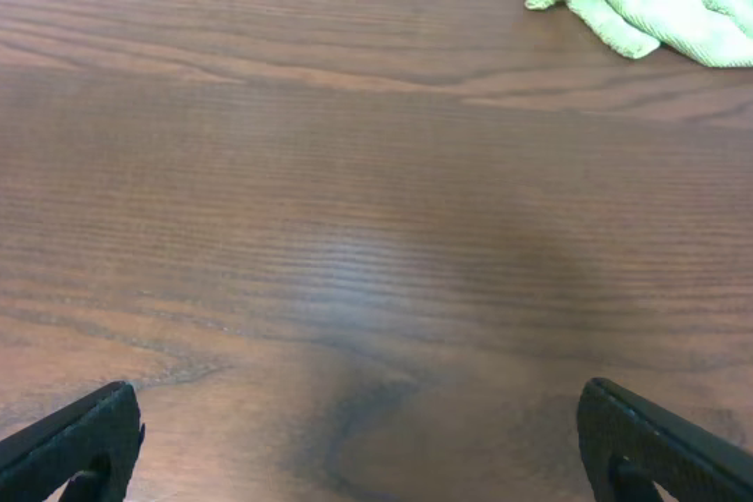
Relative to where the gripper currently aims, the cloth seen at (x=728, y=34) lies 10.0 inches to the right and 3.1 inches up.
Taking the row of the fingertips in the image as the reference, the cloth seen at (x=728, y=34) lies above it.
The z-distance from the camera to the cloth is 12.0 inches.
